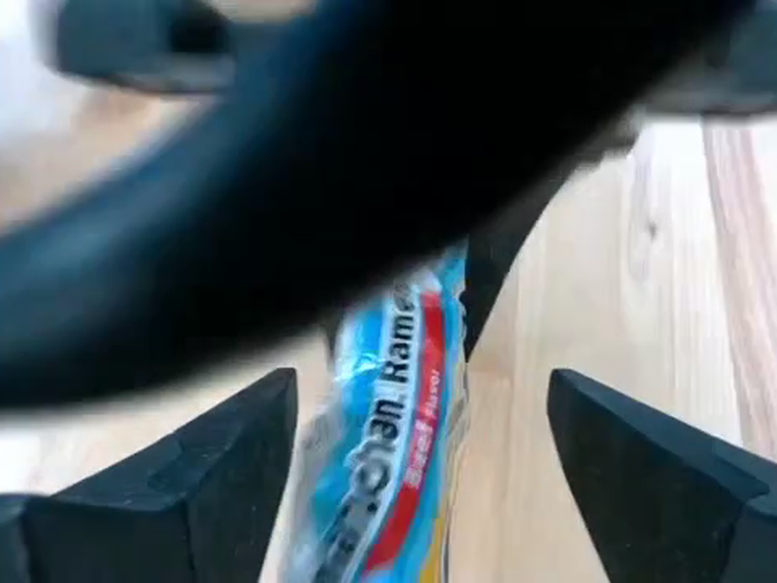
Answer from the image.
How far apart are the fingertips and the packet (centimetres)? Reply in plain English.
Around 2.5 centimetres, I'd say.

